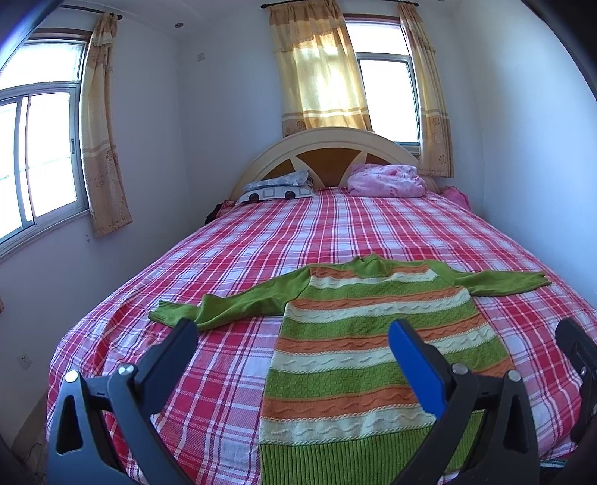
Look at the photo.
- What's the depth to the surface at 213,222 (m)? No need to be exact. Leave out the unit.
= 1.2
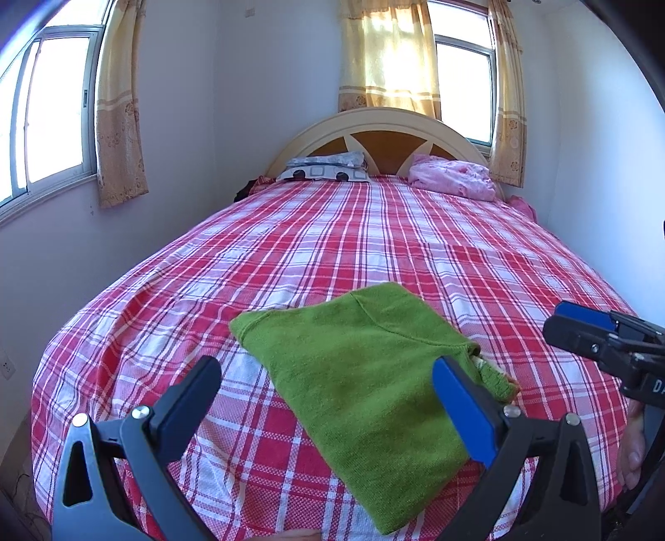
- What's the depth to the surface at 397,71 (m)? No need to be exact. Leave out the unit.
= 1.2
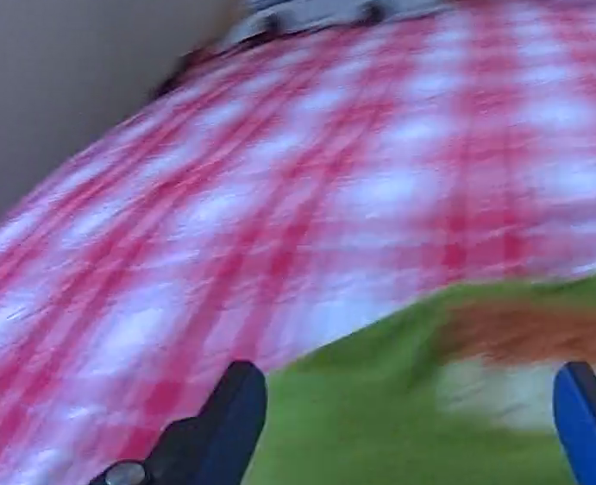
- What's the depth to the surface at 128,365 (m)? No need to be exact. Leave out the unit.
= 0.3
